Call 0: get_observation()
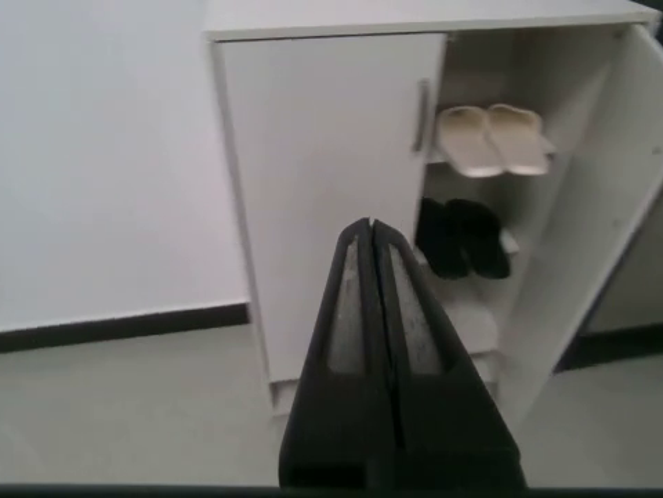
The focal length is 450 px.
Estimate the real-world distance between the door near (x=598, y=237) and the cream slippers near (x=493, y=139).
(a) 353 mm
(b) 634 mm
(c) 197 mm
c
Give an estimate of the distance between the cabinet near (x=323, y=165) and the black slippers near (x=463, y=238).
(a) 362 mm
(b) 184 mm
a
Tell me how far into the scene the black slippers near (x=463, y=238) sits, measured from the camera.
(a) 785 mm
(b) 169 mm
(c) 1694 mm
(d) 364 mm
a
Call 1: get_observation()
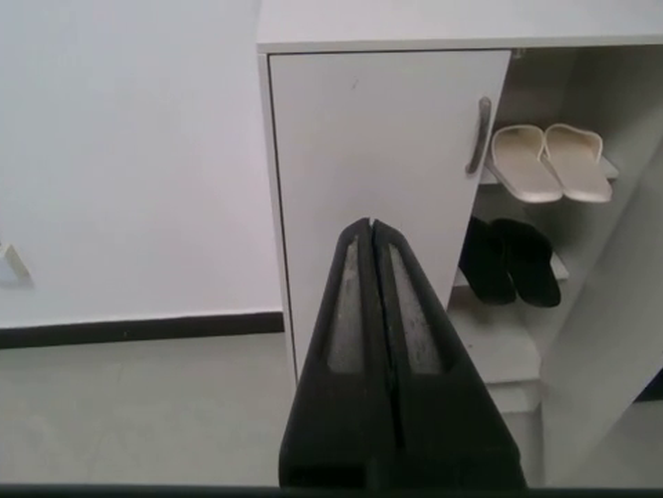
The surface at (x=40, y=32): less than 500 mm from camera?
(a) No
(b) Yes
a
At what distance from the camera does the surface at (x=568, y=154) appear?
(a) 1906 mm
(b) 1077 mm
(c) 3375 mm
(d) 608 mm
d
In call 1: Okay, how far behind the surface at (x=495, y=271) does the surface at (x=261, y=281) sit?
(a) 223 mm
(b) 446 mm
a
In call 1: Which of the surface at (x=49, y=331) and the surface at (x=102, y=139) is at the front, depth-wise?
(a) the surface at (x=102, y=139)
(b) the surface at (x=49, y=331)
a
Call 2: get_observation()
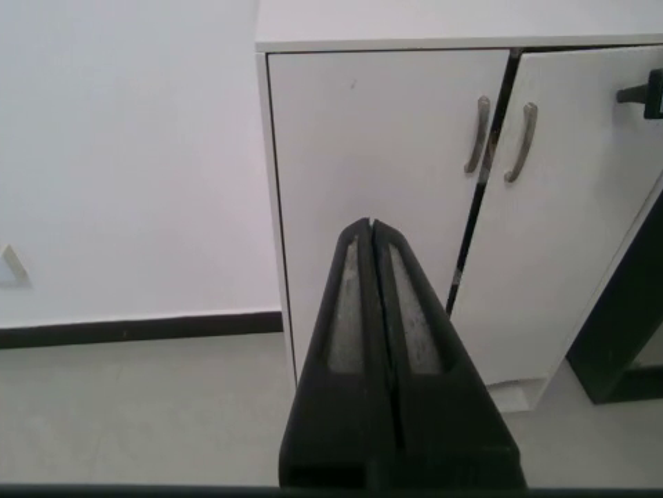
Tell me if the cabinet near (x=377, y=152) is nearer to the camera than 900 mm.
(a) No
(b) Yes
b
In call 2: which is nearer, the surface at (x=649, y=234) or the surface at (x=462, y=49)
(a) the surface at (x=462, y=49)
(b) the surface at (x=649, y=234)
a
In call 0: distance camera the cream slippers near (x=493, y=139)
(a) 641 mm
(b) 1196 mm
a
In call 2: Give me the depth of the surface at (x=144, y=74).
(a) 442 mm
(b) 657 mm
b
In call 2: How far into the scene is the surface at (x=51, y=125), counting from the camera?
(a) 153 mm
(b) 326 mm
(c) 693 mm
c
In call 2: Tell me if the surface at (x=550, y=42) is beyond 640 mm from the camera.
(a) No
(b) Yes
a
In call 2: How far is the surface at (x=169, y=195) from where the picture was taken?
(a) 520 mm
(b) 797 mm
b
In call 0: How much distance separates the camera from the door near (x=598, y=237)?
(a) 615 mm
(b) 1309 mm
a
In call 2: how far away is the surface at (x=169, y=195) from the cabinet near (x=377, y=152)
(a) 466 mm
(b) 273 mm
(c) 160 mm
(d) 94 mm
a
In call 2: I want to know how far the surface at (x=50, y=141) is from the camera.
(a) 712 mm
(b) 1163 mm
a
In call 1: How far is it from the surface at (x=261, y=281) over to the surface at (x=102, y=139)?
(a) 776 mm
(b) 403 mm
b
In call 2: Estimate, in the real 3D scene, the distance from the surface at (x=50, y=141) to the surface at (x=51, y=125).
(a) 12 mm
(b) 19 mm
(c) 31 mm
c
